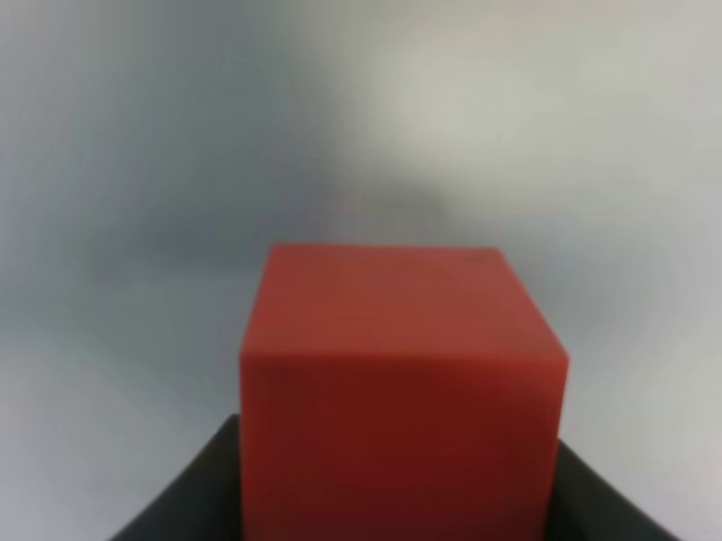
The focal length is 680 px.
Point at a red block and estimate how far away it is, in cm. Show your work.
Pixel: (404, 369)
Edges: (241, 392), (562, 392)
Apparent span = 562 − 241 = 321 px
Real span ≈ 3.8 cm
Distance from the camera = focal length × real span ÷ apparent span = 680 × 3.8 ÷ 321 = 8.0 cm
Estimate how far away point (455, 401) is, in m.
0.08
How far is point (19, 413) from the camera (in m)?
0.16
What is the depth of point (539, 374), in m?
0.08
